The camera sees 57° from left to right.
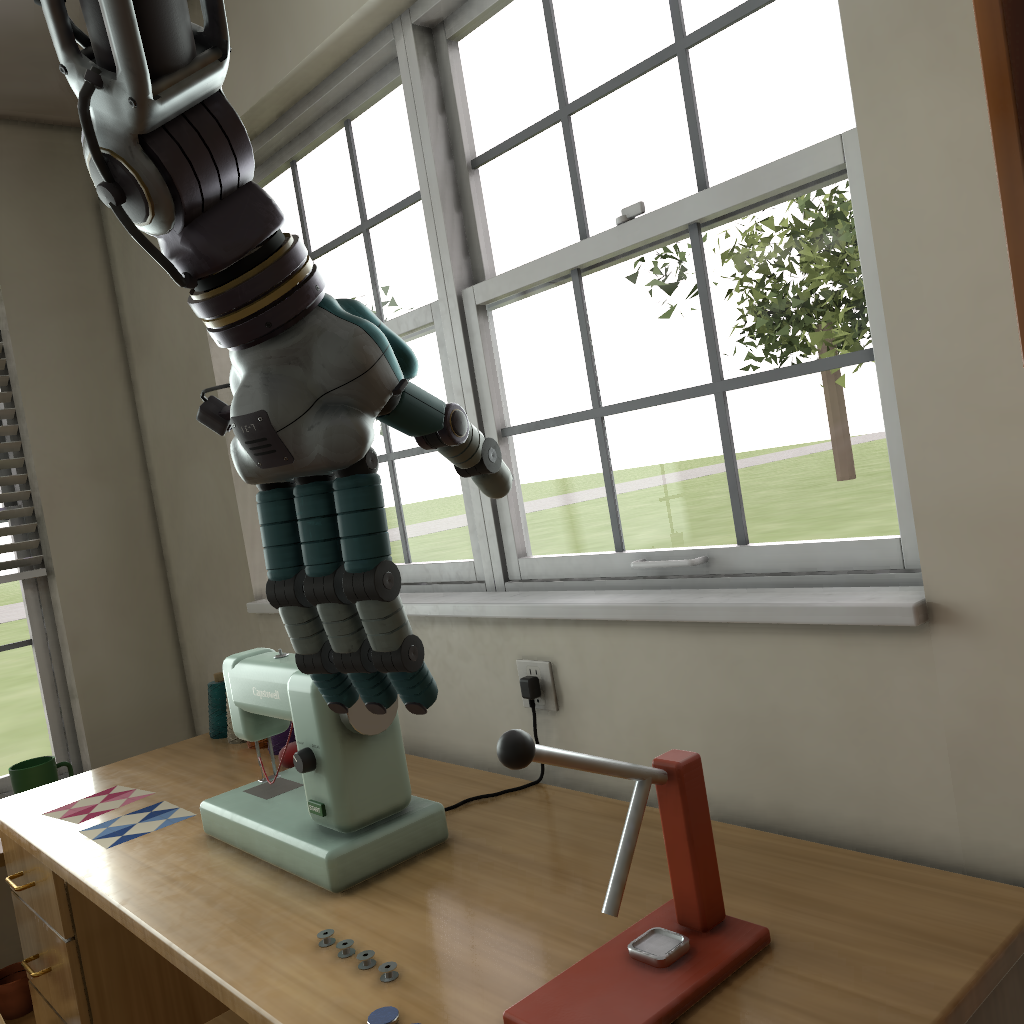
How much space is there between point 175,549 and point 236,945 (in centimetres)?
169.3

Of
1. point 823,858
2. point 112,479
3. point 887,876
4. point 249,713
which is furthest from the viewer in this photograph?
point 112,479

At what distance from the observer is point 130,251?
8.466 feet

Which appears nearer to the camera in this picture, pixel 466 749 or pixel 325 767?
pixel 325 767

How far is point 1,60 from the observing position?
2.242m

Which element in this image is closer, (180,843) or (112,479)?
(180,843)

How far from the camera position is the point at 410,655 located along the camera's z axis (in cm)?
62.8

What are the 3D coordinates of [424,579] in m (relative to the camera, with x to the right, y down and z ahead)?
(-0.181, 0.139, 1.928)

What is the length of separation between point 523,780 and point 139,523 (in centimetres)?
162.3

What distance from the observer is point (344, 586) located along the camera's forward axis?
618 millimetres

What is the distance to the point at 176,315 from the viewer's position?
7.940ft

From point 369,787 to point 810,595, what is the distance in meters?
0.652

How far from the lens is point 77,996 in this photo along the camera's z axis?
170.8 cm

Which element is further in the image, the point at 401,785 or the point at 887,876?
the point at 401,785

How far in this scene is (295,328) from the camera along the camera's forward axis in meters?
0.597

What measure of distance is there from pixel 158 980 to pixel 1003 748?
158.3 cm

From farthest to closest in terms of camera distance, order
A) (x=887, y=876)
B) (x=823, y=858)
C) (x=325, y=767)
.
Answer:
1. (x=325, y=767)
2. (x=823, y=858)
3. (x=887, y=876)

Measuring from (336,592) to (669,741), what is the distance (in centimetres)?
86.7

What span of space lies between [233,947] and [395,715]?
347mm

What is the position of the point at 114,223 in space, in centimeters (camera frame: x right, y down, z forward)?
(-112.1, -81.4, 263.5)

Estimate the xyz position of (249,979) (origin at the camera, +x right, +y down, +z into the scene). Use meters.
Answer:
(-0.299, 0.532, 1.063)

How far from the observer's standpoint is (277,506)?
64.6 centimetres

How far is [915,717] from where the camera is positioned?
3.541 ft
